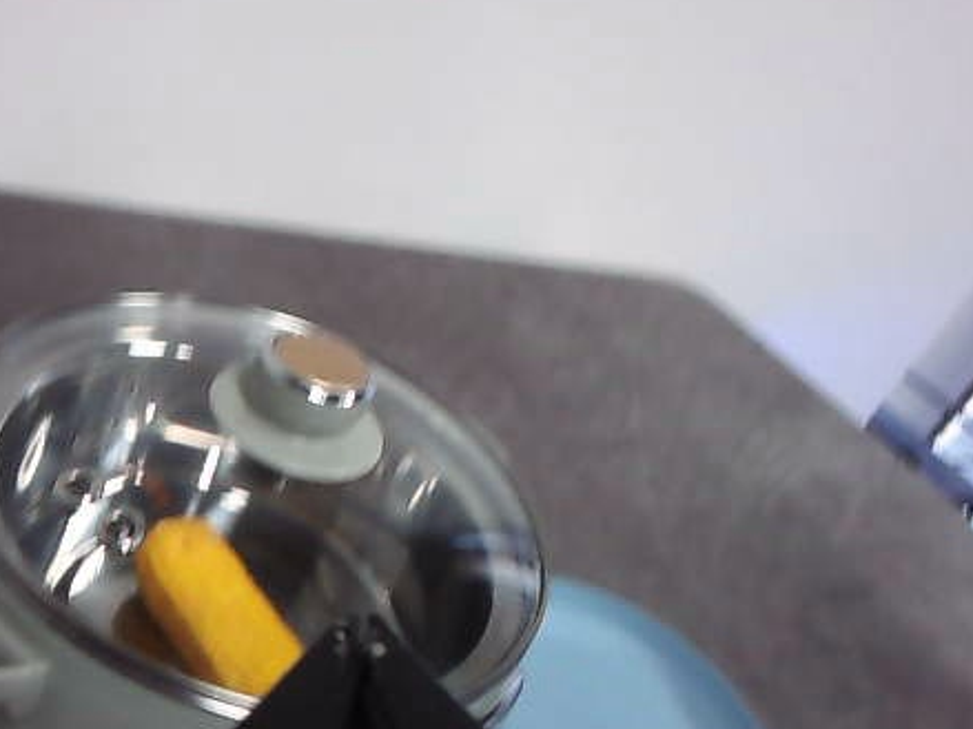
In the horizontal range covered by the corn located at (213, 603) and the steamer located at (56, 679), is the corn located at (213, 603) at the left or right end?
right

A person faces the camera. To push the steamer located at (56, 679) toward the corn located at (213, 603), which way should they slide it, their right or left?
left

